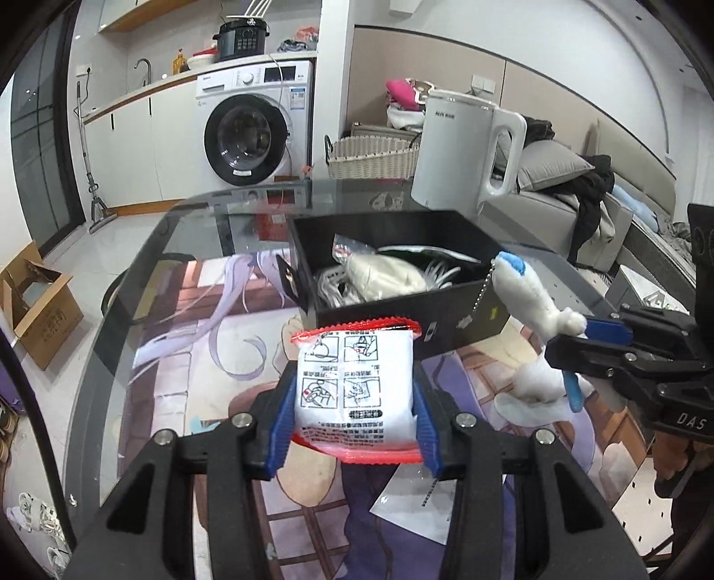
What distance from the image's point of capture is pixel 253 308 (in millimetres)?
243

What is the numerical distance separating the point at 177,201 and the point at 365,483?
1.875m

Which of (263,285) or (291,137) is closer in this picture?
(263,285)

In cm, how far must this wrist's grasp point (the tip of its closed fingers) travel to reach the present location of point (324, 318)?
3.2

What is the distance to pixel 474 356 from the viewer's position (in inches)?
8.55

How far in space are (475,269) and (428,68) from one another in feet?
5.900

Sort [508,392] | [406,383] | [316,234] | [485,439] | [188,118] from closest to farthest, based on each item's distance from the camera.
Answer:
[485,439]
[406,383]
[508,392]
[316,234]
[188,118]

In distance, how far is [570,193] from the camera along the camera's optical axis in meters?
1.096

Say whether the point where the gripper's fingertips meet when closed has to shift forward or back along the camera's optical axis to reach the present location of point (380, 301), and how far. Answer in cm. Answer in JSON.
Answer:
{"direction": "forward", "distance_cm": 2.1}

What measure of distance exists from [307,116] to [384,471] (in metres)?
1.377

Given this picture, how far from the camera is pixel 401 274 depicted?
7.42 inches

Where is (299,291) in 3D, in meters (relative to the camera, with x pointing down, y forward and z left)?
(-0.004, 0.196, 0.041)

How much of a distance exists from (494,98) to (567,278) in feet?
5.794

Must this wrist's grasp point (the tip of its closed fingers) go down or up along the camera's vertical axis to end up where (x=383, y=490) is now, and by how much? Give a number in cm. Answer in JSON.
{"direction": "down", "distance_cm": 7.8}

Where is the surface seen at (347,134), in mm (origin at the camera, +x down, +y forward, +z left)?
(-935, 1387, 48)

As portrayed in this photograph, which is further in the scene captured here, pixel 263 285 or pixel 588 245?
pixel 588 245

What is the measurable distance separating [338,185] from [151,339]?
46.2cm

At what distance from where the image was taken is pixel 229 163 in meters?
1.160

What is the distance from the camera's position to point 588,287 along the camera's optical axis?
0.338 meters

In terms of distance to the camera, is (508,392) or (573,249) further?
(573,249)

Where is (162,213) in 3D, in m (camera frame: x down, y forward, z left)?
(-0.569, 1.459, 1.308)

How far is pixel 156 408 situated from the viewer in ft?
0.499

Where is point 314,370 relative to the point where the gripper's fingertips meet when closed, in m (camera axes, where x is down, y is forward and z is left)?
(-0.005, -0.023, 0.016)

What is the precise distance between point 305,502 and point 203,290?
0.224 meters

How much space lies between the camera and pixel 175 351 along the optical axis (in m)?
0.195

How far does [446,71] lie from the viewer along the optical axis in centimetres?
125.8

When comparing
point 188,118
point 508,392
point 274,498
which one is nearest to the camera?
point 274,498
